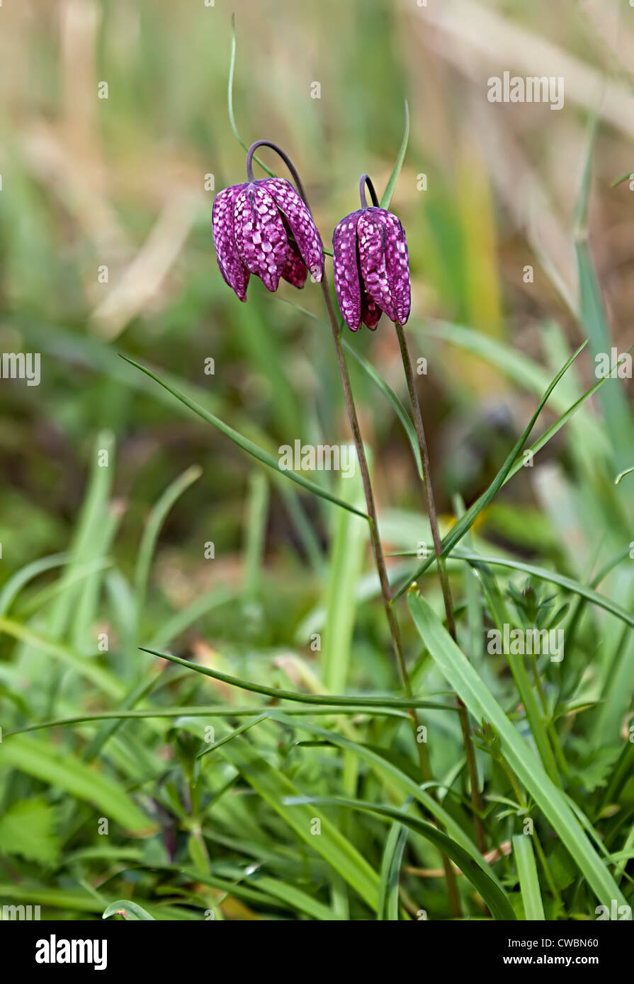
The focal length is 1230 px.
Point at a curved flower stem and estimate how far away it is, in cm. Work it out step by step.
Location: (370, 500)
Opposite edges: (275, 146), (459, 913)
Apparent size = √((459 − 275)² + (913 − 146)²) = 789 px
Real size ≈ 25.7 cm
Depth = focal length × real size / apparent size = 1230 × 25.7 / 789 = 40.1 cm
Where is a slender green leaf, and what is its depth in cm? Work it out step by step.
Location: (514, 749)
Opposite edges: (408, 595), (618, 900)
Apparent size = √((618 − 408)² + (900 − 595)²) = 370 px
Real size ≈ 11.7 cm
Depth = focal length × real size / apparent size = 1230 × 11.7 / 370 = 38.9 cm
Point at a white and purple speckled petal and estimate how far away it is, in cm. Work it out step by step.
Location: (348, 270)
Opposite edges: (346, 216), (353, 330)
Apparent size = √((353 − 346)² + (330 − 216)²) = 114 px
Real size ≈ 3.4 cm
Depth = focal length × real size / apparent size = 1230 × 3.4 / 114 = 36.7 cm
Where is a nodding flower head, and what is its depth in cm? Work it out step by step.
Location: (370, 265)
Opposite edges: (366, 174), (374, 328)
Apparent size = √((374 − 366)² + (328 − 174)²) = 154 px
Real size ≈ 4.5 cm
Depth = focal length × real size / apparent size = 1230 × 4.5 / 154 = 35.9 cm
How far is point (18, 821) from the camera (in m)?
0.484
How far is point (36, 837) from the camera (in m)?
0.482
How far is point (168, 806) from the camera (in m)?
0.476
